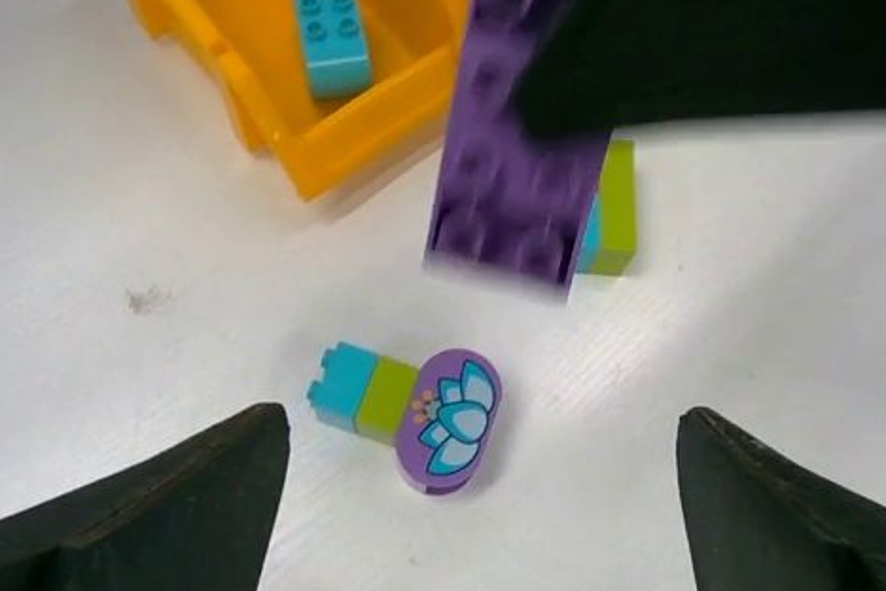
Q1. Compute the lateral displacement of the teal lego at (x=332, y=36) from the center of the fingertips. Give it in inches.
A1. About 3.2 in to the left, I think.

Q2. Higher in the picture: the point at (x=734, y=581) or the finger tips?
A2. The finger tips are higher in the picture.

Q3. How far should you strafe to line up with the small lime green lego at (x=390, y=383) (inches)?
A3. Maybe 1.7 in to the left.

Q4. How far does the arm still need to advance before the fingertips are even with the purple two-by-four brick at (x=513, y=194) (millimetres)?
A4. Still 23 mm.

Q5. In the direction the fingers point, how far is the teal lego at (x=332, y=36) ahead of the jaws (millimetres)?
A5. The teal lego at (x=332, y=36): 267 mm.

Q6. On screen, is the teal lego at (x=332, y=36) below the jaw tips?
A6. No.

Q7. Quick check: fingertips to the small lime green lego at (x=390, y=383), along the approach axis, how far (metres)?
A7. Still 0.108 m.

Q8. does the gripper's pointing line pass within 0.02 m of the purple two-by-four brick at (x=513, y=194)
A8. No

